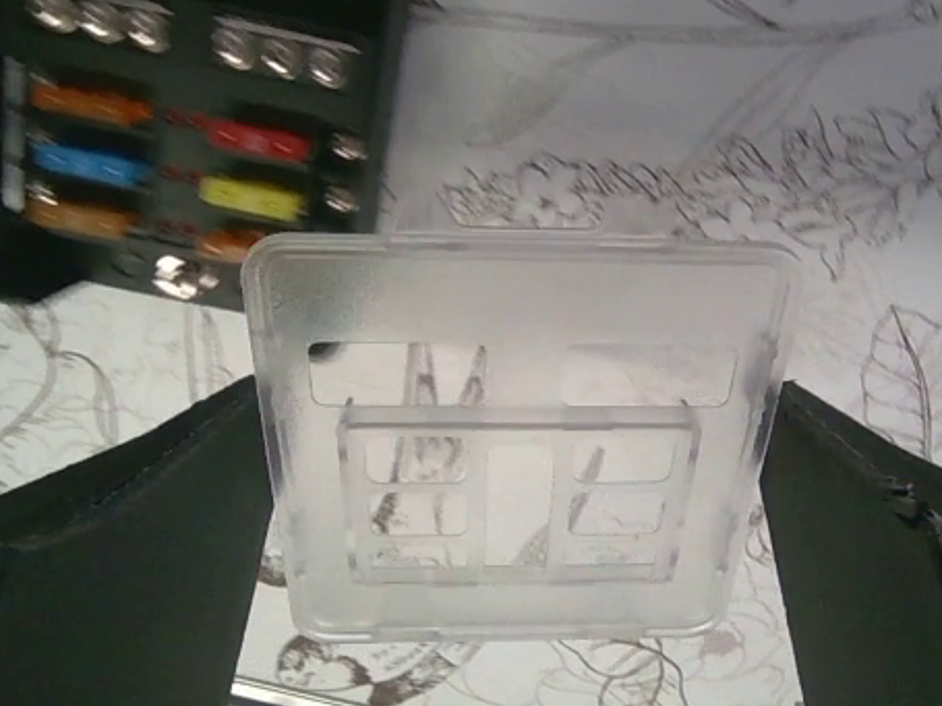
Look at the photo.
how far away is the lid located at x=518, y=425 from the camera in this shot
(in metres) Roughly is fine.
About 0.13 m from the camera.
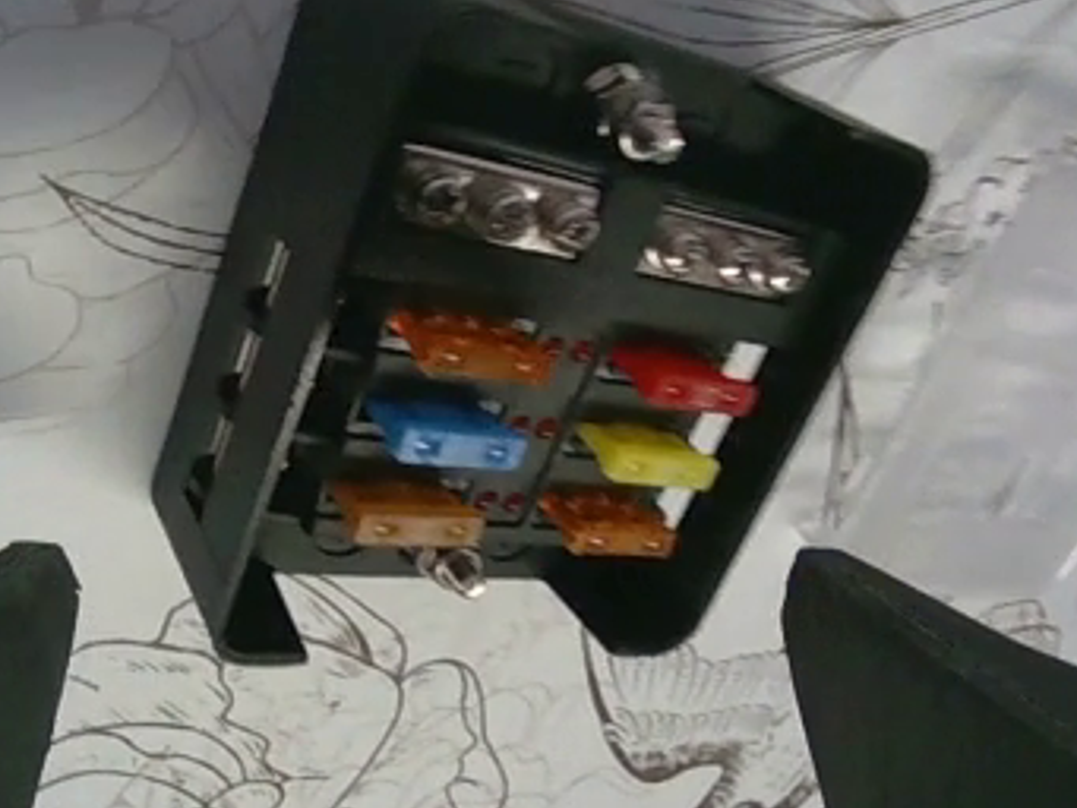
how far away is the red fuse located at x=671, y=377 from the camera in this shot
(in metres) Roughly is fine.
About 0.17 m from the camera.
